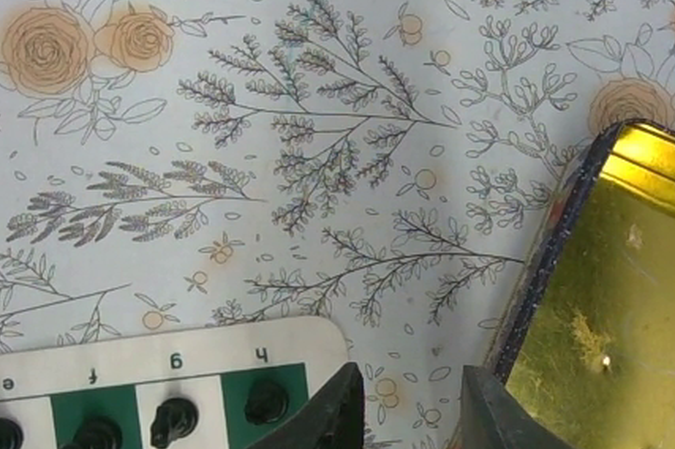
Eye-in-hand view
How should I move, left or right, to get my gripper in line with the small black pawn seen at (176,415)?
Left
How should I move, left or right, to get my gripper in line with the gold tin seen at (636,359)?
Right
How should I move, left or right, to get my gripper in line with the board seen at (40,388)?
Left
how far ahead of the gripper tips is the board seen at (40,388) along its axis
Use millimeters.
77 millimeters
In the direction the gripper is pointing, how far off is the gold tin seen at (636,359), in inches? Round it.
4 inches
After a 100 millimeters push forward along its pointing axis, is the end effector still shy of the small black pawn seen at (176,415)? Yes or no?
No
